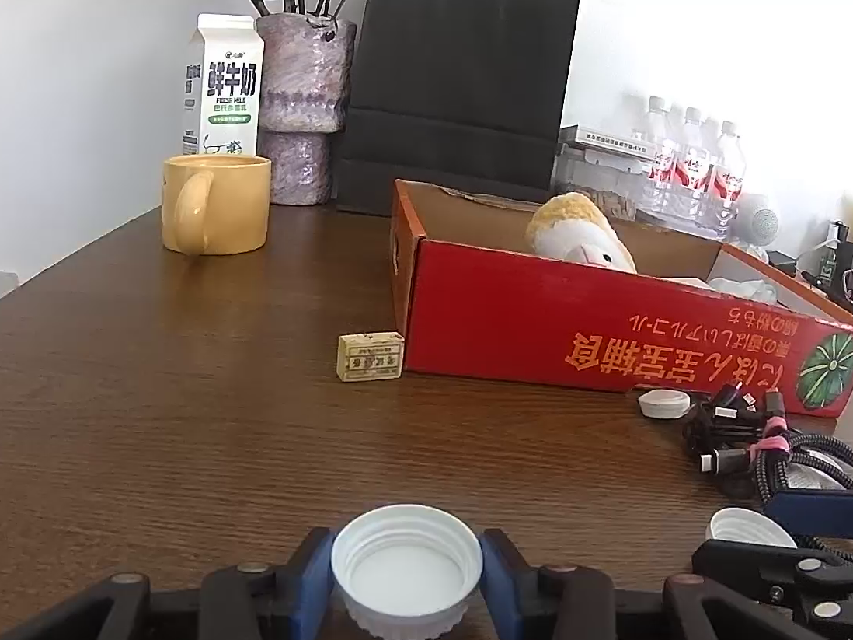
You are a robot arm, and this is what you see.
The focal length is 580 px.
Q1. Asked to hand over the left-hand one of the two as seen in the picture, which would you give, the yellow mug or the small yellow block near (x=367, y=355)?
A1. the yellow mug

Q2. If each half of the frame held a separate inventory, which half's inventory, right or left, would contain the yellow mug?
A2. left

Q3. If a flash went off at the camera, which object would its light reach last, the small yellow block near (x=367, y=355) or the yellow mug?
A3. the yellow mug

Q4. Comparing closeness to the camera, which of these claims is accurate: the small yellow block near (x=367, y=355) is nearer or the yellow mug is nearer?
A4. the small yellow block is nearer

